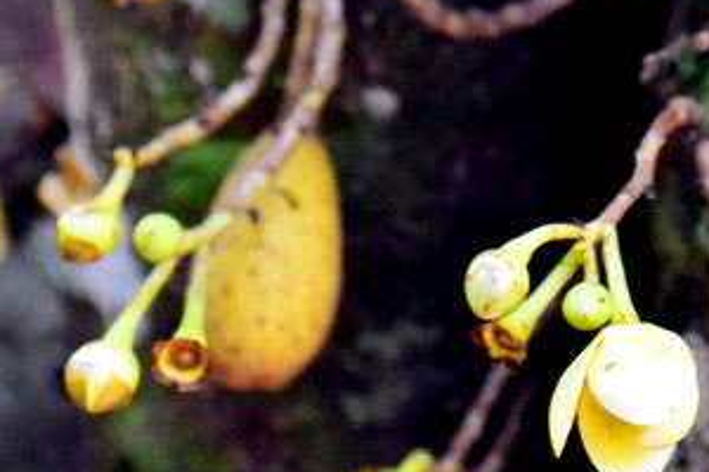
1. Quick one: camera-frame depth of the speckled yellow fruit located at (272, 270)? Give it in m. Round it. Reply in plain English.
The speckled yellow fruit located at (272, 270) appears at a camera distance of 0.48 m.
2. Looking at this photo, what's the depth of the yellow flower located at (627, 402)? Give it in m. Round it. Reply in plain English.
The yellow flower located at (627, 402) appears at a camera distance of 0.39 m.
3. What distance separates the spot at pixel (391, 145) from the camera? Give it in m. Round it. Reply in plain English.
From the look of it, the spot at pixel (391, 145) is 0.55 m from the camera.
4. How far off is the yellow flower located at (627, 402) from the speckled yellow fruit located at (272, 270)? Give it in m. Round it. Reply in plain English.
The 3D distance between the speckled yellow fruit located at (272, 270) and the yellow flower located at (627, 402) comes to 0.13 m.
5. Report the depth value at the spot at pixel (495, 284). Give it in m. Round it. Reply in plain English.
The z-distance from the camera to the spot at pixel (495, 284) is 0.39 m.
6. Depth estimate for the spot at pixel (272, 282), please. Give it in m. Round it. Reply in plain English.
The spot at pixel (272, 282) has a depth from the camera of 0.48 m.
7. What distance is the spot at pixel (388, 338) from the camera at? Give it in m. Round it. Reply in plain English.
In this image, the depth of the spot at pixel (388, 338) is roughly 0.56 m.
